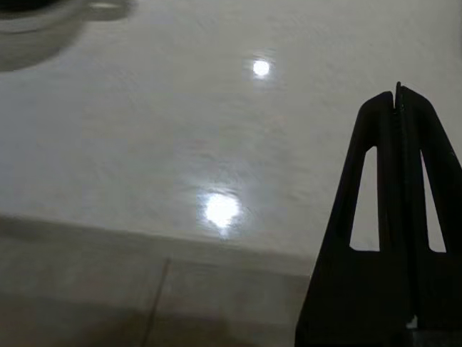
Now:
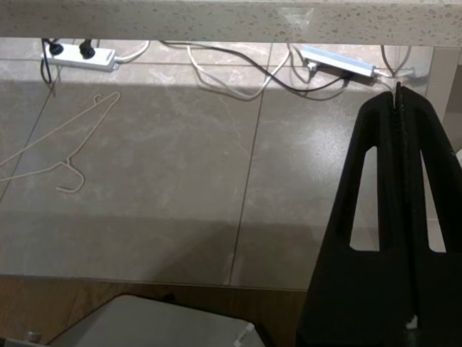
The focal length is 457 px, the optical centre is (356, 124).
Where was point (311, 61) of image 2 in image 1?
hidden
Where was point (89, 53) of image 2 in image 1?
hidden
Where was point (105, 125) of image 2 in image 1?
hidden
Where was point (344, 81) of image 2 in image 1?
hidden
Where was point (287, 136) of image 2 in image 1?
hidden
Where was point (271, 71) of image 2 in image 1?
hidden
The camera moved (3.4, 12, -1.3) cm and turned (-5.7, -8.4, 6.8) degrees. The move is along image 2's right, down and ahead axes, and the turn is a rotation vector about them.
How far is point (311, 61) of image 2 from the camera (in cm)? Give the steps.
Same point in image 1: hidden, so can't triangulate
Depth ≈ 134.3 cm
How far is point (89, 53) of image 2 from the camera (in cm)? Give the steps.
Same point in image 1: hidden, so can't triangulate
Depth ≈ 137.6 cm
